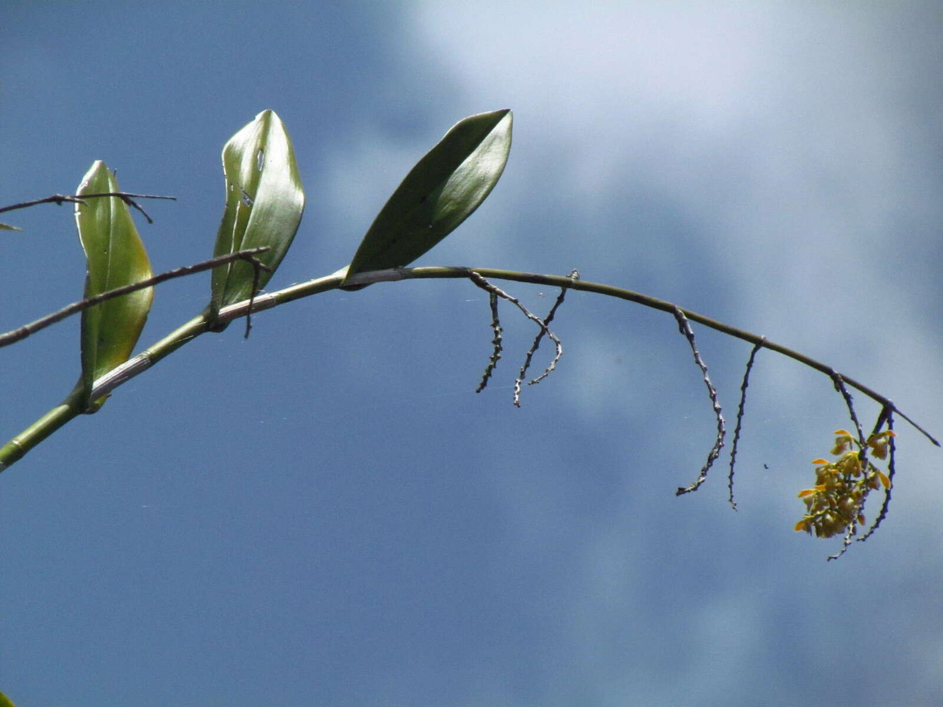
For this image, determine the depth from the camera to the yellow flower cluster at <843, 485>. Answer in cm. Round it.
48cm
